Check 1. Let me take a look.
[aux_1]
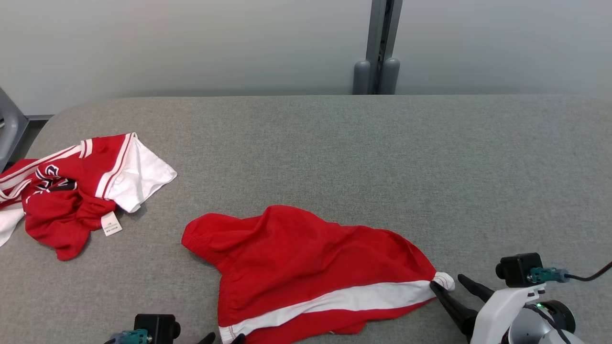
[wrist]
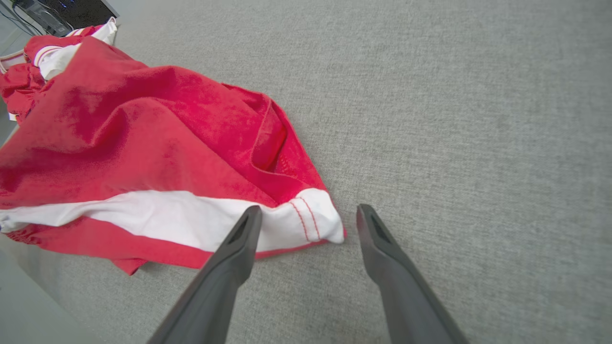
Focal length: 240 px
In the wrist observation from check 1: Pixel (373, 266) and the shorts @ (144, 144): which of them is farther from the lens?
The shorts @ (144, 144).
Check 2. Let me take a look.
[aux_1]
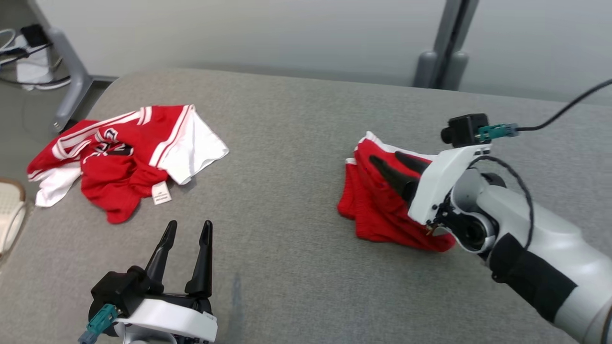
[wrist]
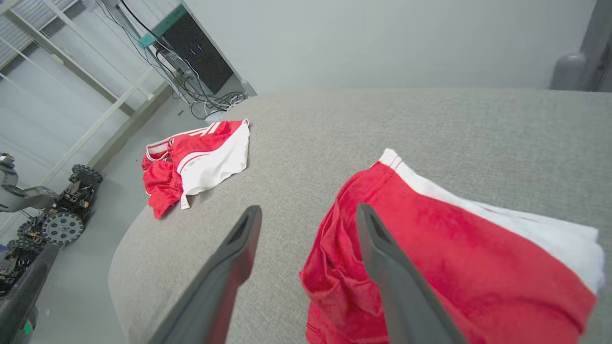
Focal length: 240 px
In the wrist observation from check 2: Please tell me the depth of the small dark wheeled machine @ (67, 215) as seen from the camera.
1368 mm.
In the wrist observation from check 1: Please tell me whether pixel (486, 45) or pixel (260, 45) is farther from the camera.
Pixel (260, 45).
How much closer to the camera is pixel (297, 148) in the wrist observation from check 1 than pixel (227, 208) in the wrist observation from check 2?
188 mm.
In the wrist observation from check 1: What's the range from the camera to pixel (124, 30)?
379 mm.
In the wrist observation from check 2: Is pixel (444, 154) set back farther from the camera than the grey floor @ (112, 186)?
No.
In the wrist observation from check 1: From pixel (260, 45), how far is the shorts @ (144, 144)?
129 mm.
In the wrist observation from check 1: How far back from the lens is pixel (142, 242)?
142 mm.
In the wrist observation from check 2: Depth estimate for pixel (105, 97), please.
1866 mm.
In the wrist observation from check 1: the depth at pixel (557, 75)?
117 mm.
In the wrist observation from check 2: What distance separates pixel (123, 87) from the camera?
1937 mm.
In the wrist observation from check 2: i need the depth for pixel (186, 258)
296 mm.
